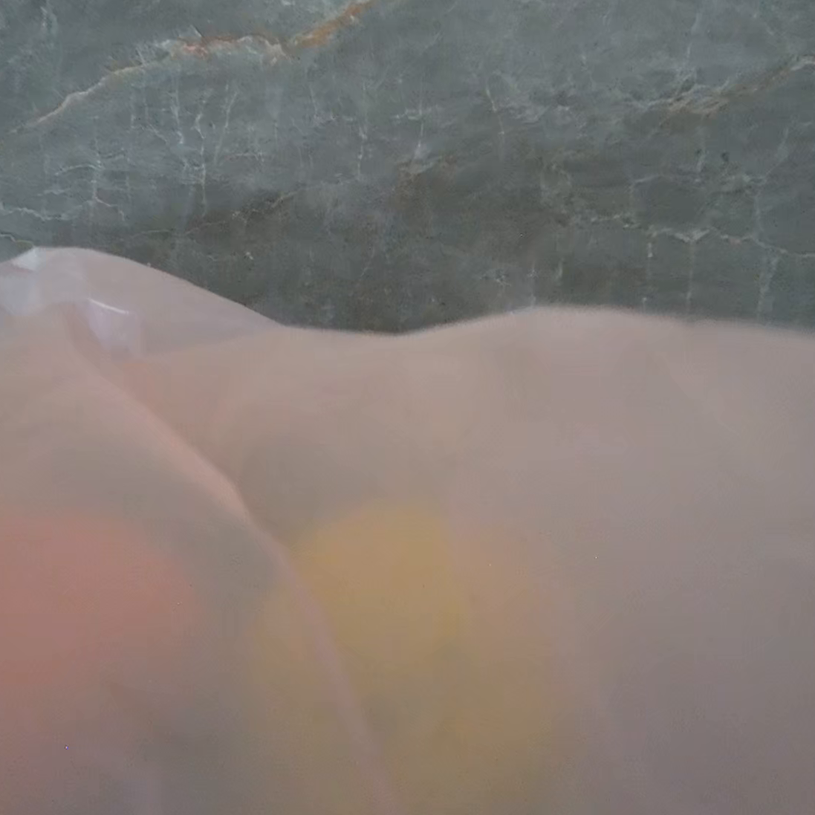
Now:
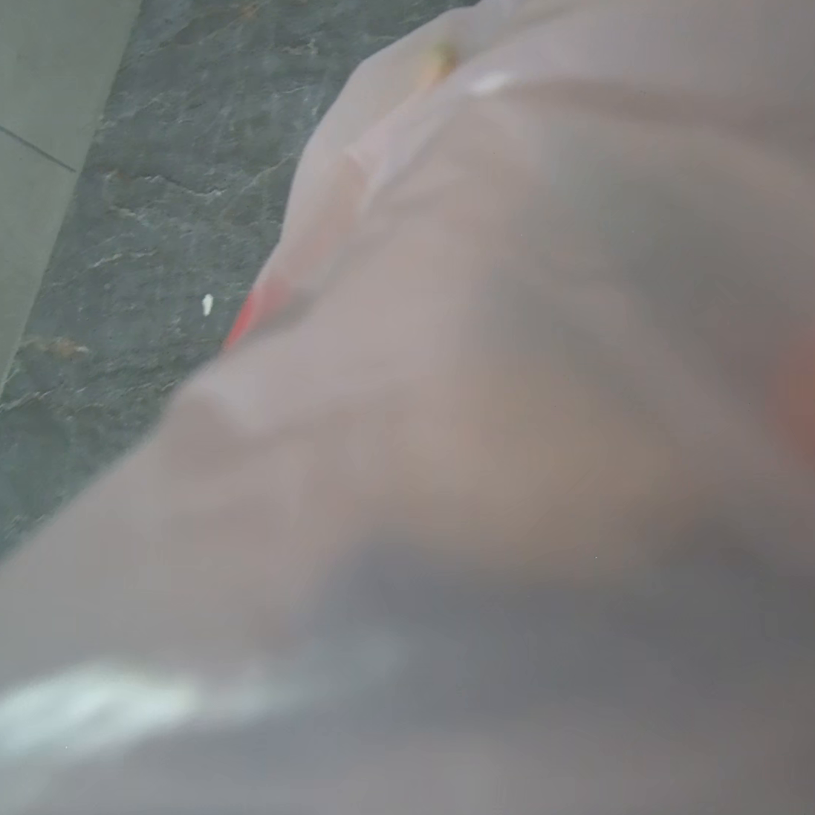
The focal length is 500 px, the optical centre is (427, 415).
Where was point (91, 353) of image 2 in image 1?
out of view
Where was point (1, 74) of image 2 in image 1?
out of view
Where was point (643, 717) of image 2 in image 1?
out of view
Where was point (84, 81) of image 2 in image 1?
out of view
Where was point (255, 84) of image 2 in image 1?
out of view
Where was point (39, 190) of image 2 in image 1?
out of view
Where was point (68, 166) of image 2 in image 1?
out of view
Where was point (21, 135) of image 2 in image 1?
out of view
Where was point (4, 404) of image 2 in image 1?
out of view
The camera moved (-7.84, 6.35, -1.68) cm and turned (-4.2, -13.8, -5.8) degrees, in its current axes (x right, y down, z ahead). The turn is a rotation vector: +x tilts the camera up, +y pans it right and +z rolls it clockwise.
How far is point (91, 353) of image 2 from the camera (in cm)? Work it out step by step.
Match in image 1: out of view, so can't triangulate
Estimated depth ≈ 29.1 cm
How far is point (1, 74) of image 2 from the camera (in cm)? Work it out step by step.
Match in image 1: out of view, so can't triangulate
Estimated depth ≈ 34.0 cm
